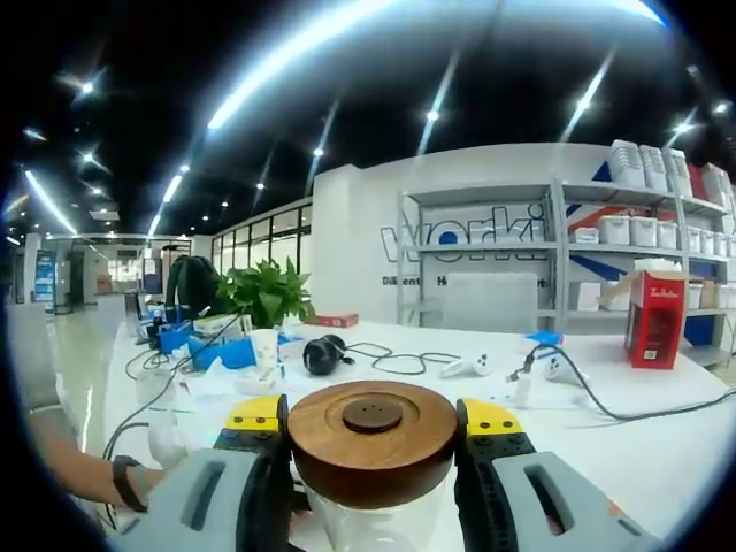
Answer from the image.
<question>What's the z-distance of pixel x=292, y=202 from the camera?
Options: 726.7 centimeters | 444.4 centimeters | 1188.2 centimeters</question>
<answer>444.4 centimeters</answer>
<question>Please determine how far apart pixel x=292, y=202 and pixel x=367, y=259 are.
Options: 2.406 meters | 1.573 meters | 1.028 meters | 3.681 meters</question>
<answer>2.406 meters</answer>
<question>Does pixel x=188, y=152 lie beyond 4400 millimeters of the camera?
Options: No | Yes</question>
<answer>No</answer>
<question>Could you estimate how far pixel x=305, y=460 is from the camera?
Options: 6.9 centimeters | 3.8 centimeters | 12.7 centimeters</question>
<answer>6.9 centimeters</answer>
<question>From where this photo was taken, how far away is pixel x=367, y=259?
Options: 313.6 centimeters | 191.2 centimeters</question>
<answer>313.6 centimeters</answer>
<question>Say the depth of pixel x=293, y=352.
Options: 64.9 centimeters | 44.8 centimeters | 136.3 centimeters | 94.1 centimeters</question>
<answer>64.9 centimeters</answer>
